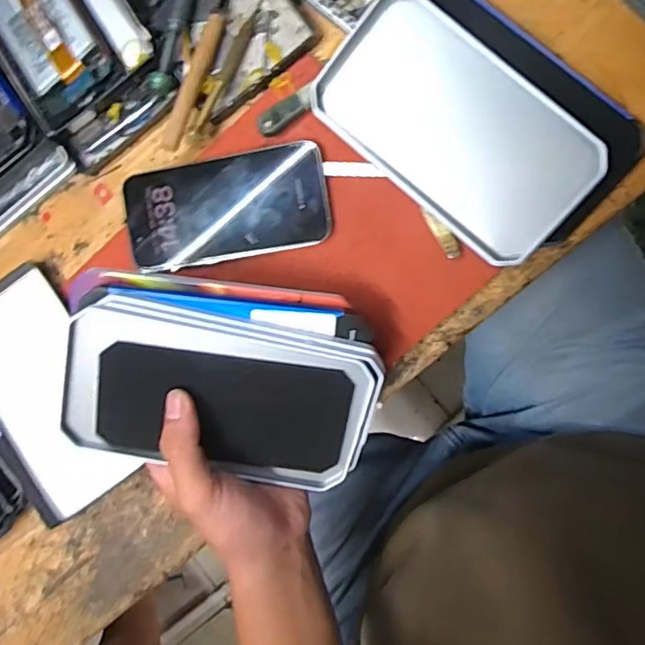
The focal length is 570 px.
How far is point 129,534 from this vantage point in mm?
432

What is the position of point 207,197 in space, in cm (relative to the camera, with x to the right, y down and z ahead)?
(-8.1, -9.0, 40.2)

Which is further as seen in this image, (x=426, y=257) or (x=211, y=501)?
(x=426, y=257)

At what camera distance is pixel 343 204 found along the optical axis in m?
0.387

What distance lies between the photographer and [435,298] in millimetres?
381

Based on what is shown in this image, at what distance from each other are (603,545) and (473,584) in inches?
3.23

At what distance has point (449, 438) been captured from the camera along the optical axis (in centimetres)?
57.2

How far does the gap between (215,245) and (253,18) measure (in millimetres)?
165

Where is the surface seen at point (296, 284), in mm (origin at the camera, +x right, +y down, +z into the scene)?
(-17, -28, 393)

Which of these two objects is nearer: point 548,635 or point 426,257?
point 548,635

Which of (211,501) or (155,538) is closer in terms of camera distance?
(211,501)

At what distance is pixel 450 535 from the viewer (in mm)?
394

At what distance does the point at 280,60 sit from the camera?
1.264 feet

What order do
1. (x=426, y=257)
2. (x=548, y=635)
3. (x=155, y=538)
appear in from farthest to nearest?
(x=155, y=538) > (x=426, y=257) > (x=548, y=635)

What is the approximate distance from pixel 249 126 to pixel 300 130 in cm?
3.7

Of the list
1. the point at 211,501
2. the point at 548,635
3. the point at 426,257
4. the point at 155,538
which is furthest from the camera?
the point at 155,538

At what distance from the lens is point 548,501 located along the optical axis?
0.357 m

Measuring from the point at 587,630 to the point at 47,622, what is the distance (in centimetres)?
38.3

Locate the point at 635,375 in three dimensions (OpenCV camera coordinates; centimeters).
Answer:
(26.1, 4.2, 46.7)

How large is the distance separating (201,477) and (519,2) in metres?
0.360

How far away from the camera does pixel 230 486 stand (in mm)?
339

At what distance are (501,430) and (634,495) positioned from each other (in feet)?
0.637

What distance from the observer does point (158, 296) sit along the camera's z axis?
0.342m
